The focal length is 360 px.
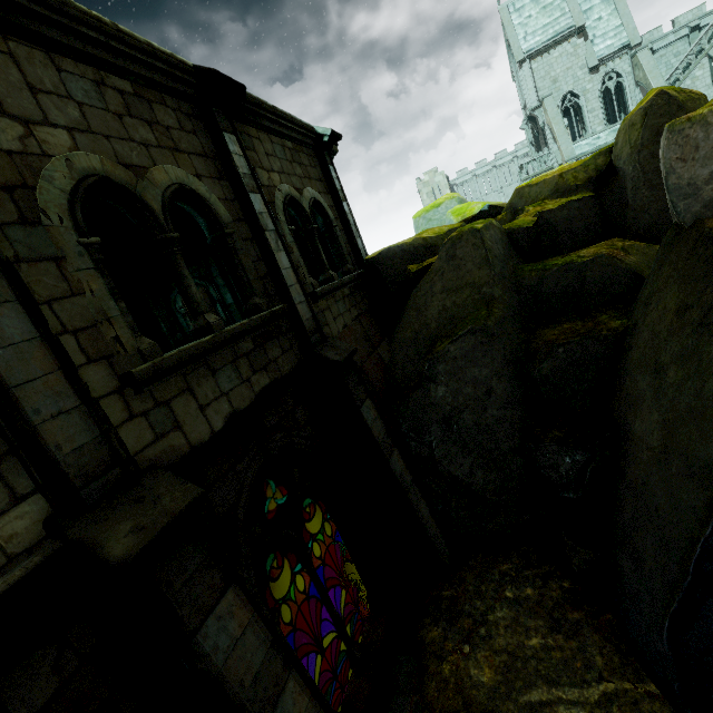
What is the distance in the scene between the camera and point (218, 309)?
14.0 metres

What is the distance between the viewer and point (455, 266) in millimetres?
7109

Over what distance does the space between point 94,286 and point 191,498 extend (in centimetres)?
204

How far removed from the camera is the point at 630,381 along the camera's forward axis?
5309mm

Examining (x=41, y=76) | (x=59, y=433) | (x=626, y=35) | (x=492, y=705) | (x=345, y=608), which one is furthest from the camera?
(x=626, y=35)

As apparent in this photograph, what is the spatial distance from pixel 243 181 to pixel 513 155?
245 ft

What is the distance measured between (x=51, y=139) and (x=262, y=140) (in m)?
3.95

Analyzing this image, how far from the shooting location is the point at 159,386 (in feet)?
11.4

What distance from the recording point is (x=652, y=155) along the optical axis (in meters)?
6.95

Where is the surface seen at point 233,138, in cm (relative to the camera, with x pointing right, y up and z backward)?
(-186, 329, -539)

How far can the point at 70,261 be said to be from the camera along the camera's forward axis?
9.96 feet

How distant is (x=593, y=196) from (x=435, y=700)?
990 centimetres

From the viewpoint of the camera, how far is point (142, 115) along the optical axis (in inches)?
163

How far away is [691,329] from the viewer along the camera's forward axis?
4117 mm

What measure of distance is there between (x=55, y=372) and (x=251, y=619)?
2.71 metres

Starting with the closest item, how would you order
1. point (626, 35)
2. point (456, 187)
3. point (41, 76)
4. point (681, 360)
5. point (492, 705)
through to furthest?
point (41, 76)
point (681, 360)
point (492, 705)
point (626, 35)
point (456, 187)

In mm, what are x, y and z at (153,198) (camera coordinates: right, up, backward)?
(-2258, 1751, -3959)

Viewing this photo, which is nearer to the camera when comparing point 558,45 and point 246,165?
point 246,165

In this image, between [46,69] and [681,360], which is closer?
[46,69]

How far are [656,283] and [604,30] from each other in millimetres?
40629

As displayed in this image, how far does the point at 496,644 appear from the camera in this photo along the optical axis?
17.5 ft

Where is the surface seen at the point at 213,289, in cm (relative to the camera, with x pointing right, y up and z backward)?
(-550, 259, -1370)
